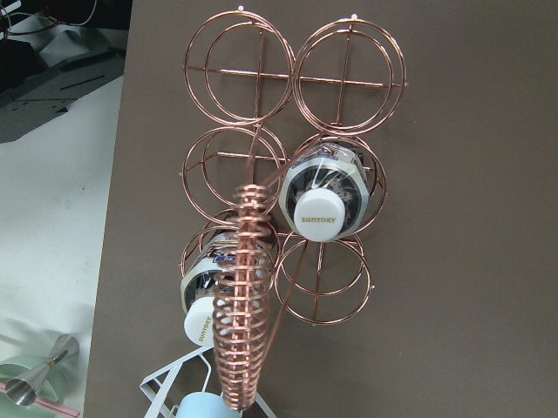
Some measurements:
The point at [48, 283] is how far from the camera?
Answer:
61.7 centimetres
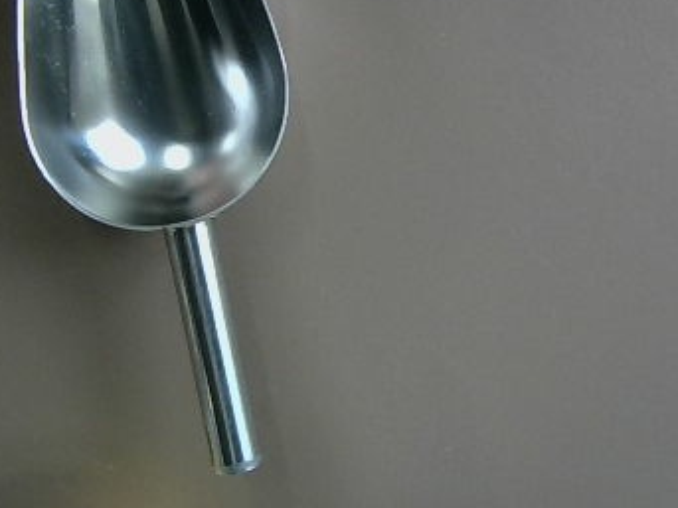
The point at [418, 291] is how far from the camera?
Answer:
38.8 centimetres
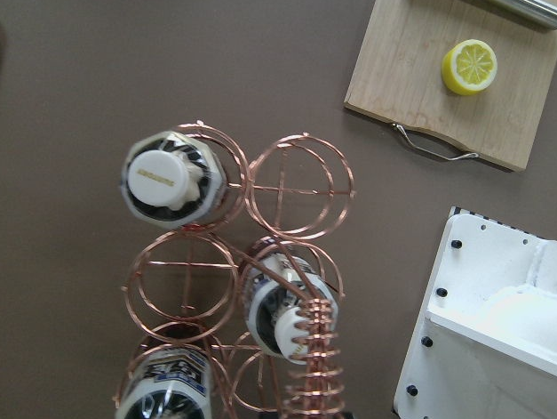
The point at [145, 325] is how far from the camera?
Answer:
44.7 centimetres
